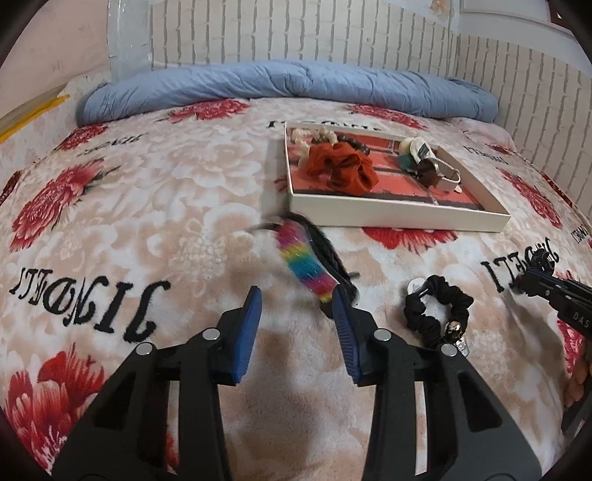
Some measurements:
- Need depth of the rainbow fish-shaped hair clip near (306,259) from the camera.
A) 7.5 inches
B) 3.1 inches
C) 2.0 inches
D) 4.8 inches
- D
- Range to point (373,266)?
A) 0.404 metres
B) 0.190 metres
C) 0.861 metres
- B
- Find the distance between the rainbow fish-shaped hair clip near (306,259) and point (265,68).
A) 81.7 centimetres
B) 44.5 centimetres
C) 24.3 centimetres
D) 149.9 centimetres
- A
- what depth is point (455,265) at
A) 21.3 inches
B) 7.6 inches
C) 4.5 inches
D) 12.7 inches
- B
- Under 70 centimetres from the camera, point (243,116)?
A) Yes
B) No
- A
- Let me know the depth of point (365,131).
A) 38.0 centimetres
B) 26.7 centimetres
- A
